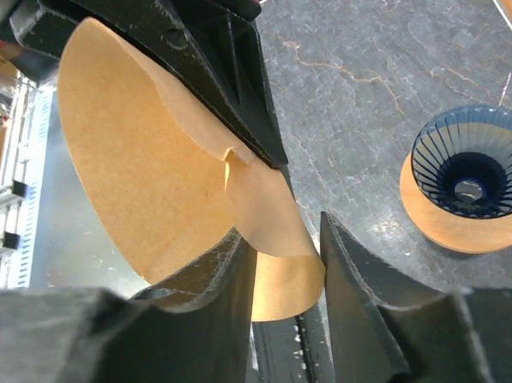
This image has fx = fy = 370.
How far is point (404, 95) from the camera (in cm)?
53.6
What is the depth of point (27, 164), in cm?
75.8
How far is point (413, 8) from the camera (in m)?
0.587
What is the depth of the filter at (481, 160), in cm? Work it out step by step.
Actual size ≈ 9.3 cm
Opposite edges: (481, 104), (481, 218)
Apparent size = 218 − 104 = 114 px
Depth = focal length × actual size ÷ apparent size = 370 × 9.3 ÷ 114 = 30.2 cm
